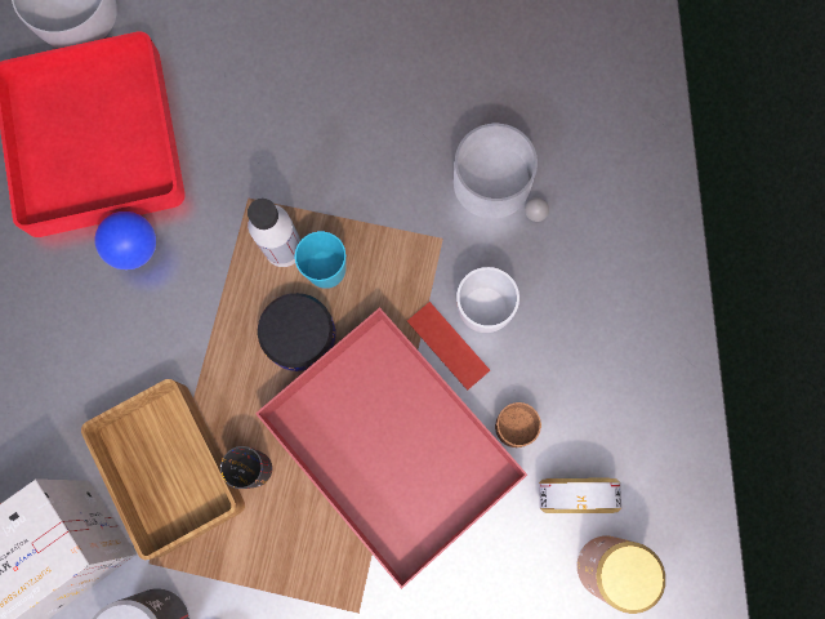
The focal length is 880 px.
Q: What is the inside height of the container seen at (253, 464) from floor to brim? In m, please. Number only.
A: 0.069
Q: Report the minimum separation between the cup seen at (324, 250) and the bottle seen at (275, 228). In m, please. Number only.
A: 0.006
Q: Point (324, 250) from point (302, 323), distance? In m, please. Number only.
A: 0.099
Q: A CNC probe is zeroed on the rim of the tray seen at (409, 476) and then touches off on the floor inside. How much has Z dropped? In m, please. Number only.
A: 0.051
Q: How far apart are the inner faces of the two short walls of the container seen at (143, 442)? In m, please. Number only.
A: 0.154
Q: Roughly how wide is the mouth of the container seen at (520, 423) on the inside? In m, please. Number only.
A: 0.044
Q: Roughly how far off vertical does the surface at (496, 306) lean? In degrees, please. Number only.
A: 89
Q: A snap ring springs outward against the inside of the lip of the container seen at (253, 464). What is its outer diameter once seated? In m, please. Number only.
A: 0.041
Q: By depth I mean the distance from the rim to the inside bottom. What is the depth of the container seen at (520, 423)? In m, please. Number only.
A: 0.035
